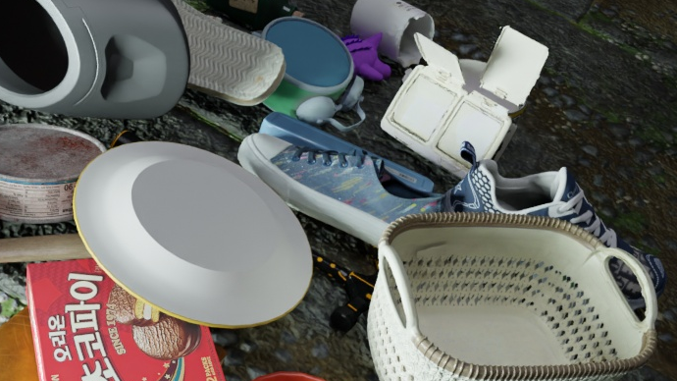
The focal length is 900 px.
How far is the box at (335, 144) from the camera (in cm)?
102.4
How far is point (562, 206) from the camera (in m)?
0.897
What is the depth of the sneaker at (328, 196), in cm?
93.8
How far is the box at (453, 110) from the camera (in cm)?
104.0
